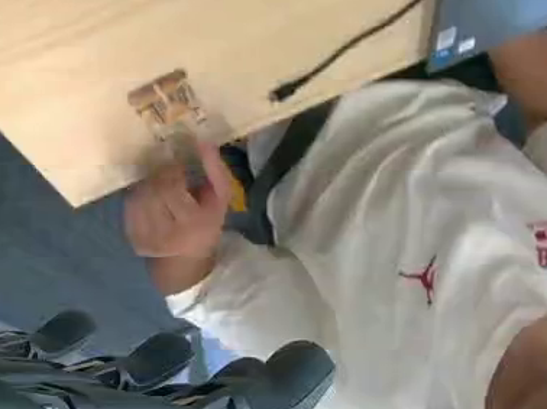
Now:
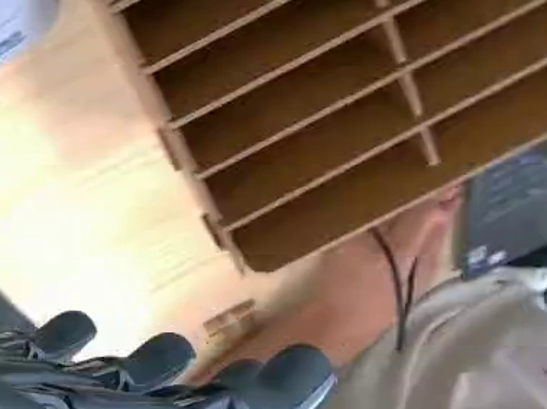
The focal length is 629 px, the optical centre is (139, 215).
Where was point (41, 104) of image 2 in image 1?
out of view
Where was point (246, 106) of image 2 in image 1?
out of view
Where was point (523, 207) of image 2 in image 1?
out of view
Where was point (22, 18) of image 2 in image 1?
out of view
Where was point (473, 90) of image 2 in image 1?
out of view
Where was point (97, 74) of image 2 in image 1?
out of view
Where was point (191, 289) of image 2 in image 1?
[123, 41]
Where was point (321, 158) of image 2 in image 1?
out of view
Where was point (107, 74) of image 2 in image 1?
out of view
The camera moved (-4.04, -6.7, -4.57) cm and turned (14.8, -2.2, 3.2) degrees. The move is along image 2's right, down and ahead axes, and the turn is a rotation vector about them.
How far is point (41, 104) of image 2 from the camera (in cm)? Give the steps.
Match in image 1: out of view, so can't triangulate
Estimated depth ≈ 34.9 cm
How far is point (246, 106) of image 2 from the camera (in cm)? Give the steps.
Match in image 1: out of view, so can't triangulate
Estimated depth ≈ 27.8 cm
